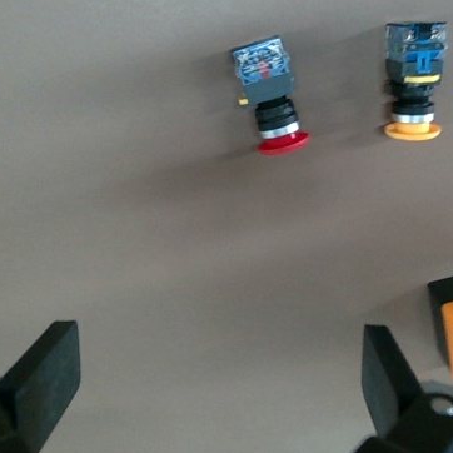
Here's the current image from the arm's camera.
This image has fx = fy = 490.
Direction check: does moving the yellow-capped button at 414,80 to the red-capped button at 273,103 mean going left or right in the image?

Left

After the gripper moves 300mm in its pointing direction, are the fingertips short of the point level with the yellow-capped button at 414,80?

No

